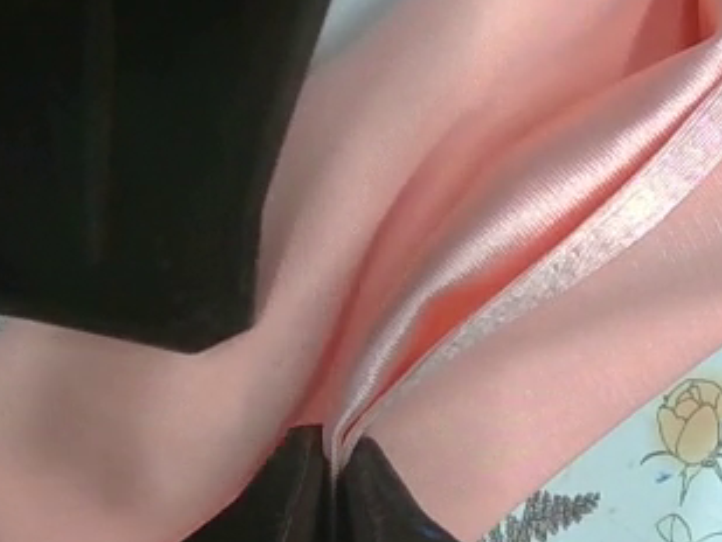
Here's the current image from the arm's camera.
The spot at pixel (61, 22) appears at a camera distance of eight centimetres.
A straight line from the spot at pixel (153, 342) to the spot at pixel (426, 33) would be six centimetres long.
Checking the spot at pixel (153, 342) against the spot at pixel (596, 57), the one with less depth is the spot at pixel (153, 342).
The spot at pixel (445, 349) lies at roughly fifteen centimetres from the camera.
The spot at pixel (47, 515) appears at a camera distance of fourteen centimetres.
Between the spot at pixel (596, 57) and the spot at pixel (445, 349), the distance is five centimetres.
